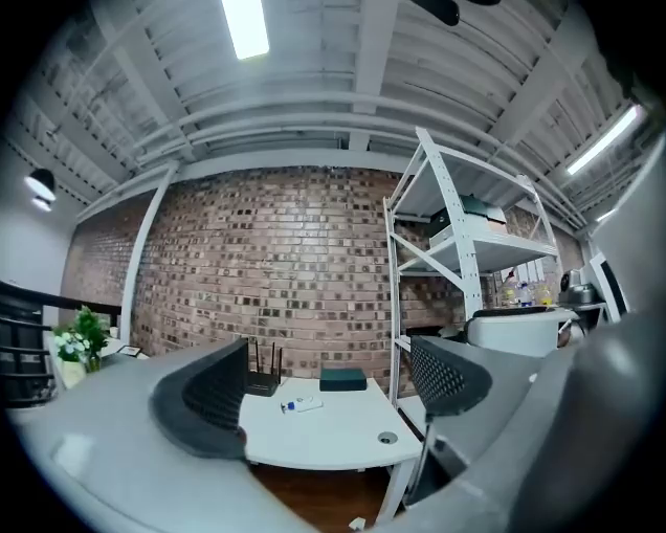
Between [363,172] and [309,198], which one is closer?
[309,198]

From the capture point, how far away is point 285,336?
0.88m

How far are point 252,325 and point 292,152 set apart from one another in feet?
4.81

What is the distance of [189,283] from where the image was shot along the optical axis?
924 millimetres

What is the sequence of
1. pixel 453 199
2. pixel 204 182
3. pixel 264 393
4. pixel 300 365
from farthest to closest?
pixel 204 182 > pixel 300 365 > pixel 264 393 > pixel 453 199

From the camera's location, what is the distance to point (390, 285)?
0.98 metres

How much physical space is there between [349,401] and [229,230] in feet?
4.23

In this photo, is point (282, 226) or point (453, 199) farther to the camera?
point (282, 226)

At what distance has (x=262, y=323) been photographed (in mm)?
889

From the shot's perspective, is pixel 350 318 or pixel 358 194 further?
pixel 358 194

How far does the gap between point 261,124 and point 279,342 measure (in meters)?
1.63

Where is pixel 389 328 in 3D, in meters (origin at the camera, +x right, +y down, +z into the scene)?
(0.343, 0.381, 0.907)

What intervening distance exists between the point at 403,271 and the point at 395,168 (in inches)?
38.86

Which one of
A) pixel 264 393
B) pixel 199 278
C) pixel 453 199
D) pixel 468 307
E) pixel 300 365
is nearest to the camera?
pixel 468 307

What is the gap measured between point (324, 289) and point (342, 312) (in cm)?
18.0

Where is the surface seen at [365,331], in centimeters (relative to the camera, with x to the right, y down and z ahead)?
(19.7, 39.0, 89.9)

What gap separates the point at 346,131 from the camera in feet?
3.46

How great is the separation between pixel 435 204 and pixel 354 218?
0.57 meters

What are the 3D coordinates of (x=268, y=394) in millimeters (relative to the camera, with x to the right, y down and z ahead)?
(-290, 578, 574)

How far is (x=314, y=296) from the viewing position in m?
0.94

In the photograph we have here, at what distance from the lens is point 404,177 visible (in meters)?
0.78

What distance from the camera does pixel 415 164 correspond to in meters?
0.68

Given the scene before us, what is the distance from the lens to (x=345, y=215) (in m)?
1.10
